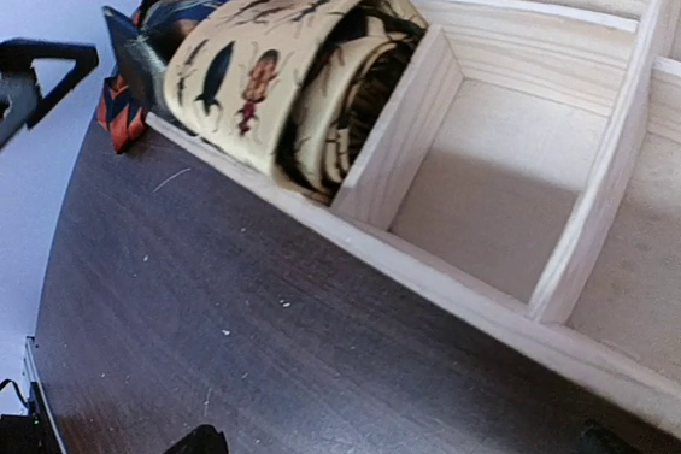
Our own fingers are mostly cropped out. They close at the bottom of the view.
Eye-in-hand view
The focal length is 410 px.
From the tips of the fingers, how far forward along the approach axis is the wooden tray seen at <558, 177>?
6.6 centimetres.
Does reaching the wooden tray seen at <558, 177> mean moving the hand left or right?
Right.
